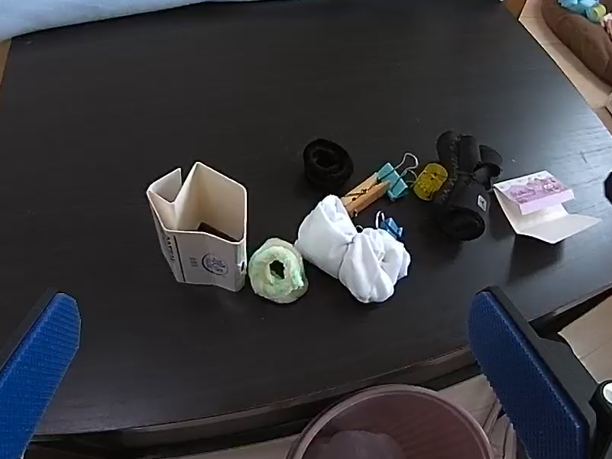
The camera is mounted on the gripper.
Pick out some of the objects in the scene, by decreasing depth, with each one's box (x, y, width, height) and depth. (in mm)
black tape roll: [303, 138, 51, 57], 345 mm
teal binder clip: [376, 153, 43, 48], 337 mm
yellow round object: [413, 163, 35, 39], 335 mm
wooden clothespin: [342, 173, 48, 43], 326 mm
black strap: [432, 131, 70, 110], 298 mm
green tape roll: [248, 238, 60, 66], 282 mm
open cardboard box: [147, 163, 100, 128], 270 mm
white cloth: [295, 196, 115, 107], 266 mm

